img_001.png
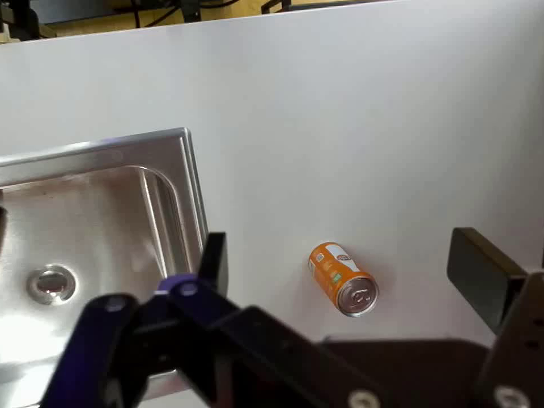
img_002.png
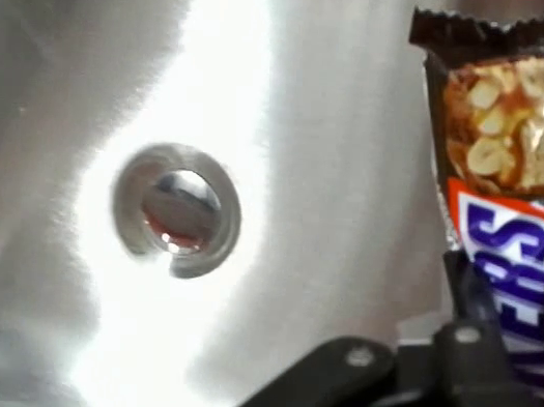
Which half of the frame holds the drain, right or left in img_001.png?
Left
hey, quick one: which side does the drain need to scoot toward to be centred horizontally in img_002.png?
Right
